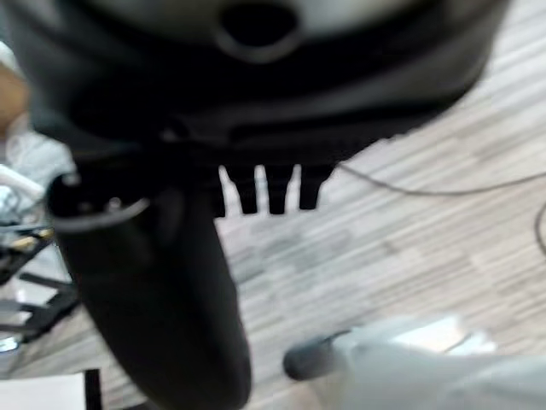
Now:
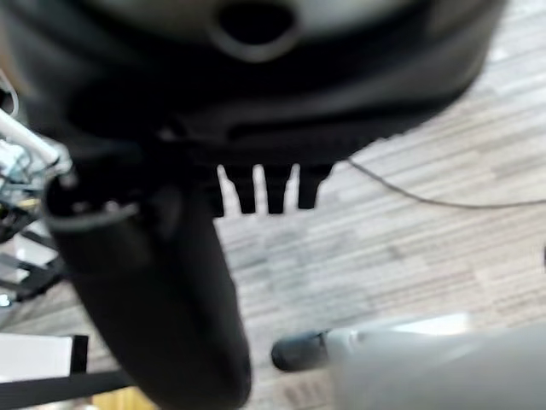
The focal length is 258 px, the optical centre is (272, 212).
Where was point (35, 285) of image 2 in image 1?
[39, 325]
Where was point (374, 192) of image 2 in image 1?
[363, 190]
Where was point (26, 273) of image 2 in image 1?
[29, 314]
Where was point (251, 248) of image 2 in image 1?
[249, 260]
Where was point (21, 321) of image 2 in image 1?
[30, 362]
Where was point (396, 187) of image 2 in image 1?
[382, 183]
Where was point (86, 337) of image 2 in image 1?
[98, 371]
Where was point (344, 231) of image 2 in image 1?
[338, 233]
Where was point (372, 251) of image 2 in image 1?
[368, 249]
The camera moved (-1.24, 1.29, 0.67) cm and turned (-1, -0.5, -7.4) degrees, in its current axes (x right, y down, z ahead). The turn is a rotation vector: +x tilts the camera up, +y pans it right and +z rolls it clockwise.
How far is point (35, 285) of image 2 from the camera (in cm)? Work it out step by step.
Same point in image 1: (39, 325)
Lens distortion: small
Corrected for the turn = (39, 325) rotated by (1, 0.5, 7.4) degrees = (32, 289)
Parallax in y = 289 - 285 = 4 px, too small to triangulate
Depth by eye ~ 67.5 cm
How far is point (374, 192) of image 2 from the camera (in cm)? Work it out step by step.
Same point in image 1: (363, 190)
Lens distortion: small
Corrected for the turn = (363, 190) rotated by (1, 0.5, 7.4) degrees = (368, 198)
Parallax in x = 368 - 374 = -6 px, too small to triangulate
Depth by eye ~ 61.6 cm
